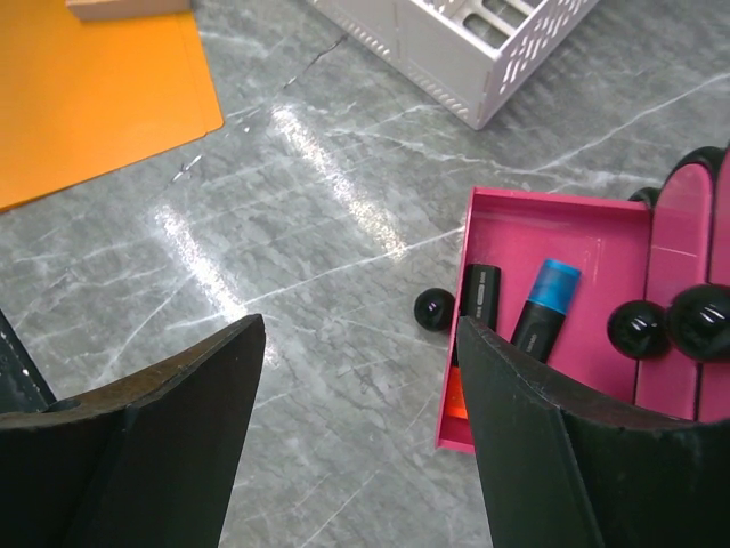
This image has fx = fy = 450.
Find: distance between gripper tips and the orange folder at pixel (103,96). 0.379 m
